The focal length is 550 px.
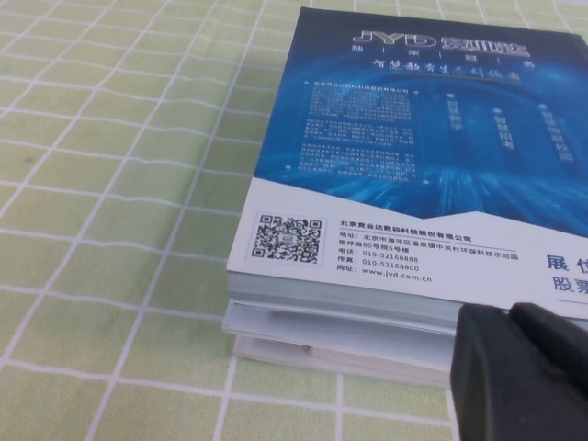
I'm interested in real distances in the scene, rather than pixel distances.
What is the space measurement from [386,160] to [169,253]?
0.123 m

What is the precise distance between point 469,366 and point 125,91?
1.238 feet

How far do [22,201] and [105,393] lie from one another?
0.469 feet

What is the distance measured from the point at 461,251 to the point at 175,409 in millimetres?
134

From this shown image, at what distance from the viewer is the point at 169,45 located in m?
0.490

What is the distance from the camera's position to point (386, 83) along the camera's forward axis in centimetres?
33.9

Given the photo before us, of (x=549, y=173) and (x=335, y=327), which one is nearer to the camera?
(x=335, y=327)

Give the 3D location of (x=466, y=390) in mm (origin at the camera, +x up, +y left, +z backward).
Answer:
(-32, -34, -109)

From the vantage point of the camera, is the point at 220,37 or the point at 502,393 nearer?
the point at 502,393

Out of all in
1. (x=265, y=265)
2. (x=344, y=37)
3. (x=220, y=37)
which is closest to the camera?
(x=265, y=265)

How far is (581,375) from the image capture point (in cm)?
8.6

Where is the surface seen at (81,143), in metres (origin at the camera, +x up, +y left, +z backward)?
(0.055, 0.136, -0.368)

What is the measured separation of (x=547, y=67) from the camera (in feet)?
1.202

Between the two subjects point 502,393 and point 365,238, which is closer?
point 502,393

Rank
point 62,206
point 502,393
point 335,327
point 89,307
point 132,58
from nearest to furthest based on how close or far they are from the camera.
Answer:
point 502,393, point 335,327, point 89,307, point 62,206, point 132,58

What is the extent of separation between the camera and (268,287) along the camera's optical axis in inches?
8.67

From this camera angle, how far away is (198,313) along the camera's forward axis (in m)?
0.268

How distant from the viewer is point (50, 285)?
10.84 inches

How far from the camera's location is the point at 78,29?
500 mm

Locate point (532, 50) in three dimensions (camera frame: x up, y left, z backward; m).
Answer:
(0.122, -0.167, -0.385)

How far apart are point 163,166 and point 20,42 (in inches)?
8.67

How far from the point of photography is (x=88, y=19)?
517 mm

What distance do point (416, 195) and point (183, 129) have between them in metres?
0.197
